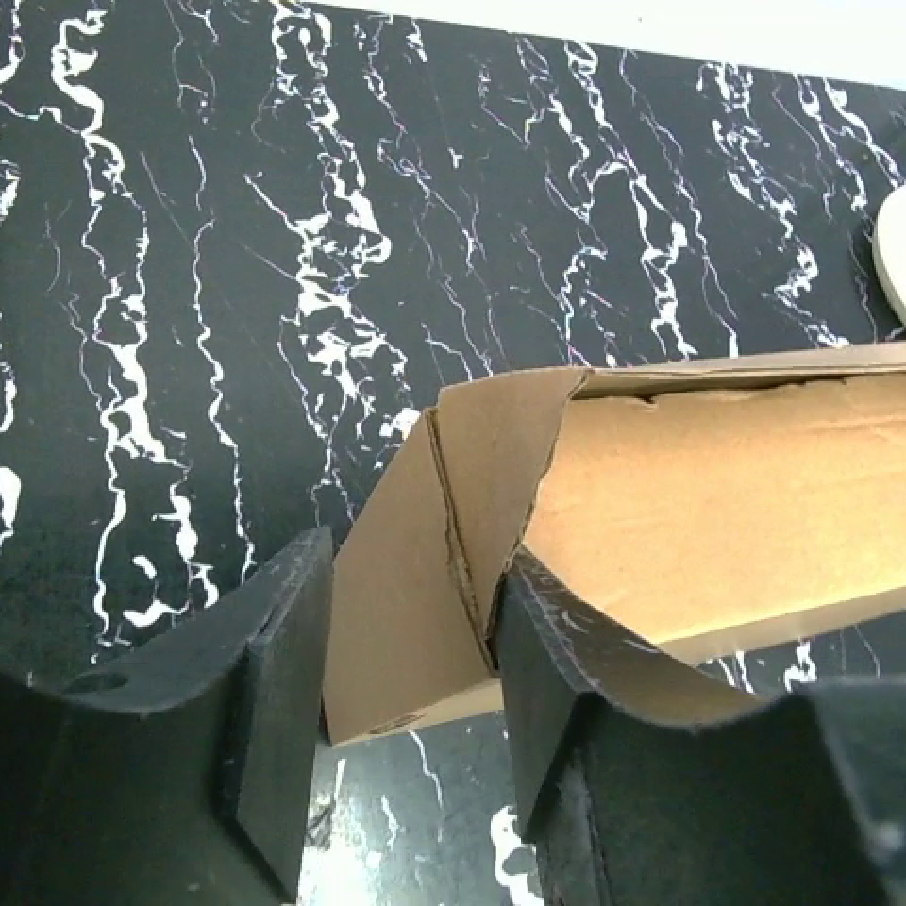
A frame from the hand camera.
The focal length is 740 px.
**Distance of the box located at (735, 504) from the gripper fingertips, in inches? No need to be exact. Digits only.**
4

